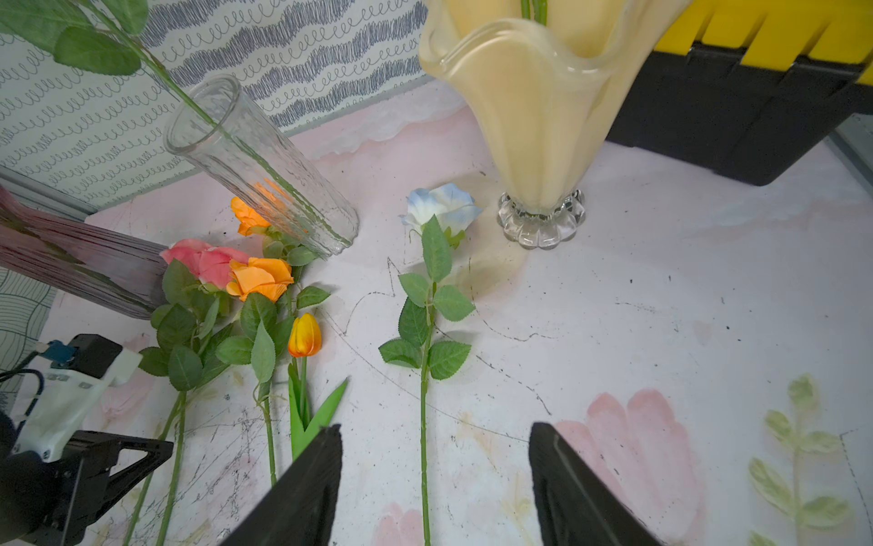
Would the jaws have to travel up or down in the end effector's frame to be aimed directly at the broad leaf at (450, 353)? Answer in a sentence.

In the gripper's frame, pointing straight at the broad leaf at (450, 353) requires the gripper to move down.

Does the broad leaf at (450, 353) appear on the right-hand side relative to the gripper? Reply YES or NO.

YES.

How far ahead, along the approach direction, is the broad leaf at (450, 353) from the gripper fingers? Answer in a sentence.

Projected onto the approach axis, the distance from the fingertips to the broad leaf at (450, 353) comes to 16.9 cm.

